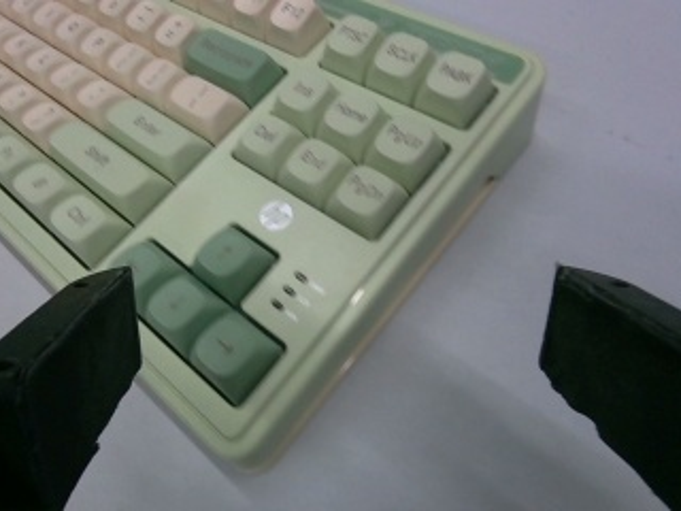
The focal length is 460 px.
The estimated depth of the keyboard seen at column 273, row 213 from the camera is 13.6 cm.
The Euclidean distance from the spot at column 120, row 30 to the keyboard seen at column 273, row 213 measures 11.4 cm.
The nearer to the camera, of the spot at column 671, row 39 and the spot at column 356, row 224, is the spot at column 356, row 224.
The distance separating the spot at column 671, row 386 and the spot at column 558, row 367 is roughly 2.2 cm.
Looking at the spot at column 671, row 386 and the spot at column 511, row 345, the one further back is the spot at column 511, row 345.
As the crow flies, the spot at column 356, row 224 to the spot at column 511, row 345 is 5.8 cm.
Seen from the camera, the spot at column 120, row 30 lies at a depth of 18.0 cm.
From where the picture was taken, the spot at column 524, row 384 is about 13.4 cm away.
